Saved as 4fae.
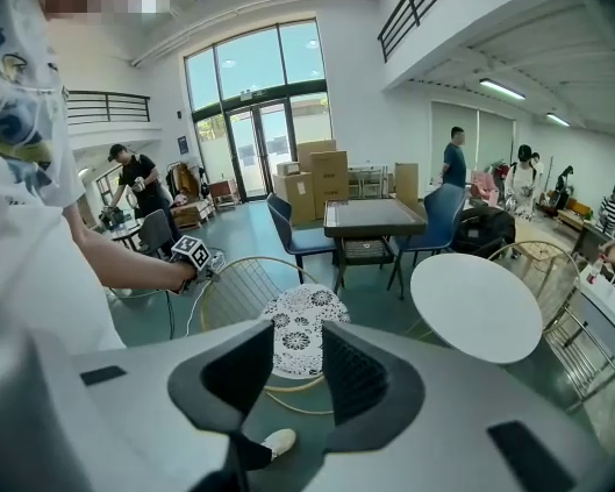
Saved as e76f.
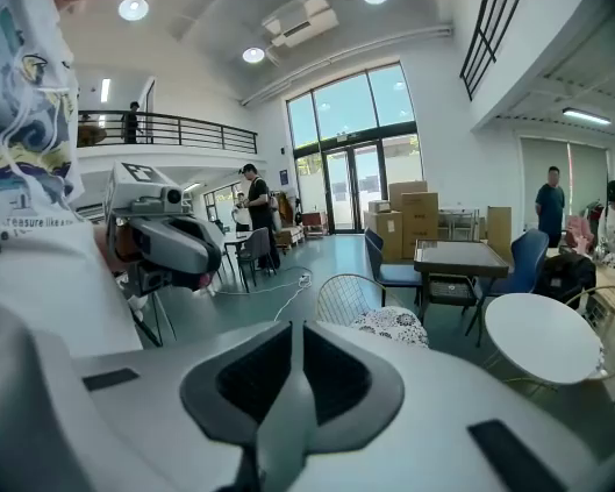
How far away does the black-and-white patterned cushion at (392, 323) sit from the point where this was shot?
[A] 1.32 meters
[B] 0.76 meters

[B] 0.76 meters

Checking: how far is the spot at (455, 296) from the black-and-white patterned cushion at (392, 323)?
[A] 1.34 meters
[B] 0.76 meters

[B] 0.76 meters

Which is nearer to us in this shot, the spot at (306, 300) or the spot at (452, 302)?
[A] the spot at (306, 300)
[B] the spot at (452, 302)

[B] the spot at (452, 302)

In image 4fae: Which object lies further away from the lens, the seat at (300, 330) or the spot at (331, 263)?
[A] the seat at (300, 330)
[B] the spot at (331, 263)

[B] the spot at (331, 263)

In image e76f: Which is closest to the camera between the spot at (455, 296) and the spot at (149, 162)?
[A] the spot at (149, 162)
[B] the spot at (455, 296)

[B] the spot at (455, 296)

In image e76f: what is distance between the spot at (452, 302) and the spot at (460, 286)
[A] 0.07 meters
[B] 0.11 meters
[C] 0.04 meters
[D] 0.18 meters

[D] 0.18 meters

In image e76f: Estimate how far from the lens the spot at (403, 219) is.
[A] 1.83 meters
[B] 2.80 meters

[B] 2.80 meters

